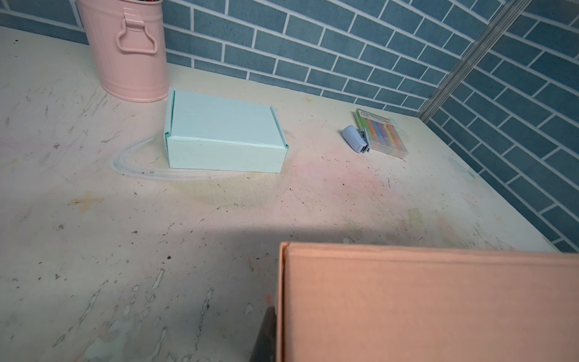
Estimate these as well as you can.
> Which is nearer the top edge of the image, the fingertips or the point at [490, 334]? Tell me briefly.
The fingertips are nearer the top of the image than the point at [490, 334].
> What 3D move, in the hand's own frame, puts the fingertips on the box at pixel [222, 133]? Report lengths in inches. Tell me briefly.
Should be 2.9 in left, 1.6 in up and 8.0 in forward.
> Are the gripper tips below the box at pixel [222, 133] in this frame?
Yes.
